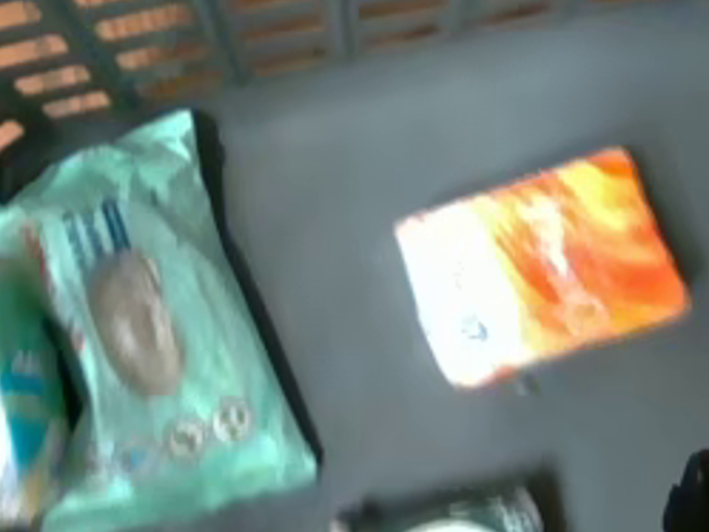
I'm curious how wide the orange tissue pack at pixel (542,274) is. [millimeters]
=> About 54 millimeters
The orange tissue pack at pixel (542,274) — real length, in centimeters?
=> About 7.7 centimeters
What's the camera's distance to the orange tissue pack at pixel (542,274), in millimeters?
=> About 285 millimeters
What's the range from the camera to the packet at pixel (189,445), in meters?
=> About 0.277 meters
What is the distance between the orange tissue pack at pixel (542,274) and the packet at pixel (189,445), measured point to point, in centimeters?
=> About 12.0 centimeters
